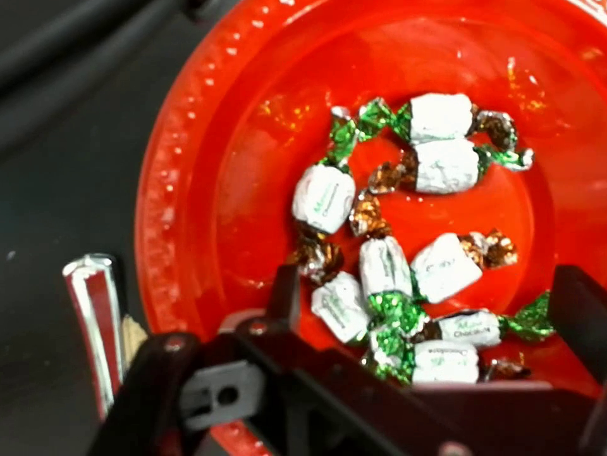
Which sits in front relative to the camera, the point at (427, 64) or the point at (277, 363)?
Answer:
The nearer one is the point at (277, 363).
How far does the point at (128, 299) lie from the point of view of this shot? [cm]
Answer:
The point at (128, 299) sits about 18.0 cm away.
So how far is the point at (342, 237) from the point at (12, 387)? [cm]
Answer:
About 13.3 cm, straight-line.
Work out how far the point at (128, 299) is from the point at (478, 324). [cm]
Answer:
Roughly 13.2 cm in a straight line.
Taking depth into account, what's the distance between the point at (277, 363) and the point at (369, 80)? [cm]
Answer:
approx 11.0 cm
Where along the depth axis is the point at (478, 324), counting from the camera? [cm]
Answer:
Roughly 16.9 cm.
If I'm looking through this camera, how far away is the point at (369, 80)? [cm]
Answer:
Estimated at 16.6 cm.
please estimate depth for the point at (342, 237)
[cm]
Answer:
Roughly 17.8 cm.
